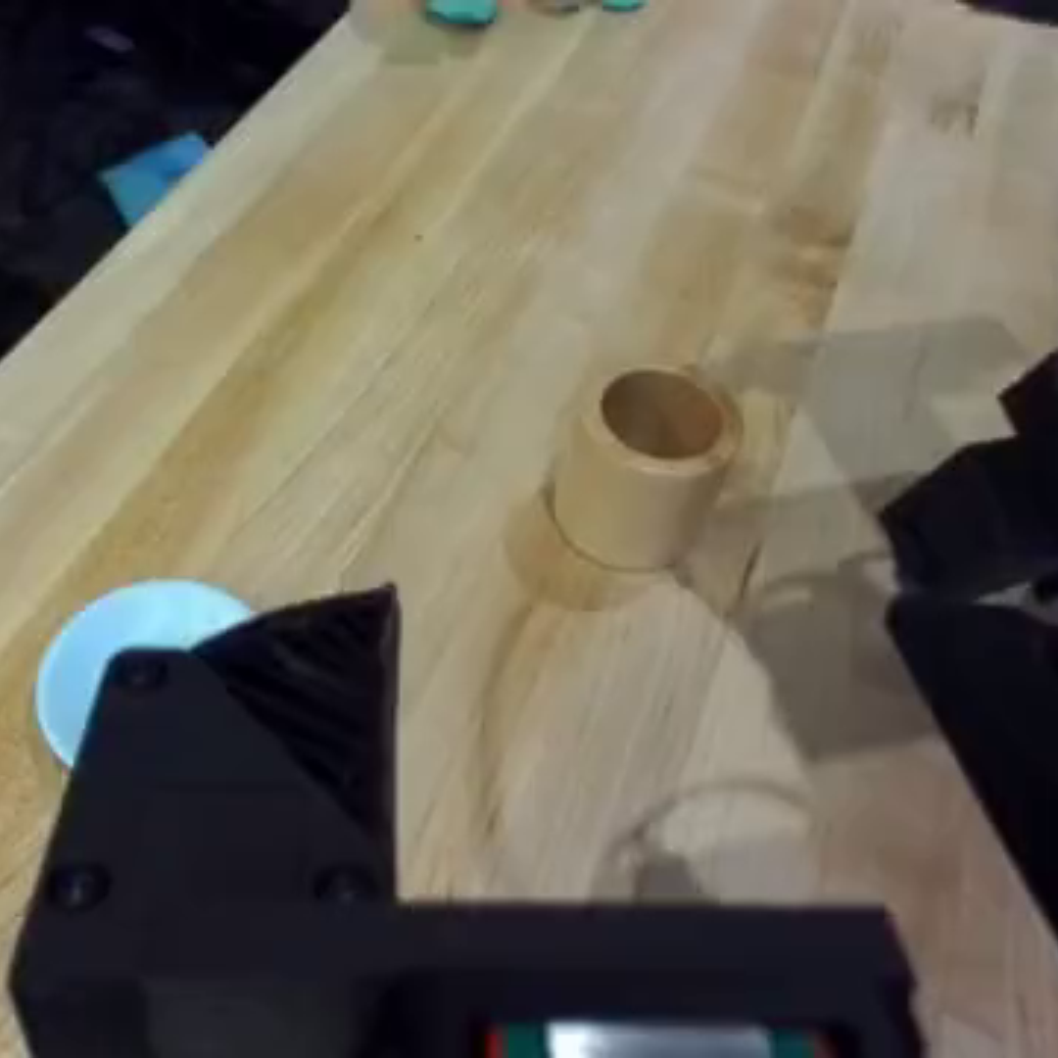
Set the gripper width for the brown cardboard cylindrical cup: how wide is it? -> 0.056 meters
